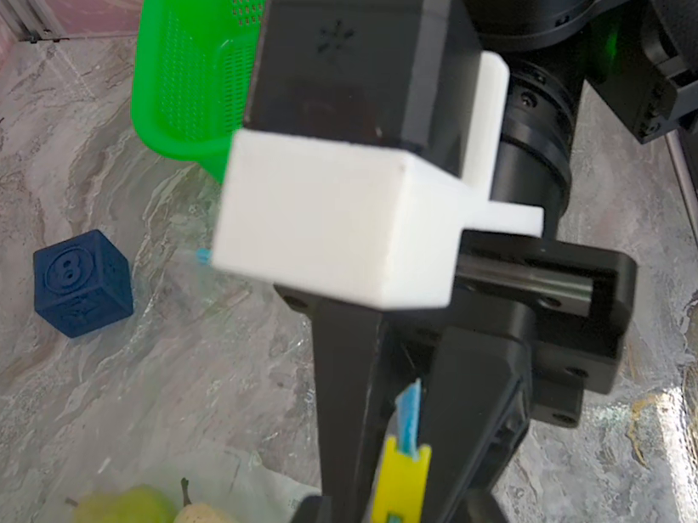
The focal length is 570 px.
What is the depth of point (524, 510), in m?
0.387
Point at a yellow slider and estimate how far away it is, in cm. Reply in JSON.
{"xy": [402, 488], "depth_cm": 12.8}
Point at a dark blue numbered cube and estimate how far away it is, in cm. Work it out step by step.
Position in the image: (82, 285)
Edges: (65, 240), (98, 330)
Apparent size = √((98 - 65)² + (330 - 240)²) = 96 px
Actual size ≈ 7.4 cm
Depth = focal length · actual size / apparent size = 570 · 7.4 / 96 = 43.9 cm
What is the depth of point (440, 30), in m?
0.079
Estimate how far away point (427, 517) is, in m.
0.132
